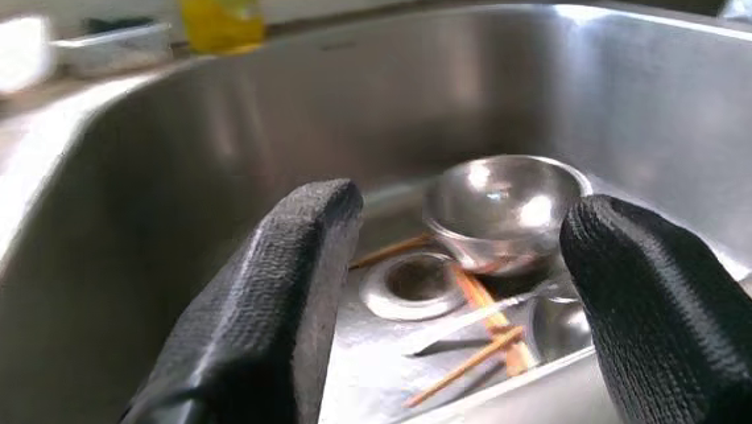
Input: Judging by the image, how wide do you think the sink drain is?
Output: Around 0.083 m across.
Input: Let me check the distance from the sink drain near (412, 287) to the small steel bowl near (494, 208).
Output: Straight line: 0.109 m.
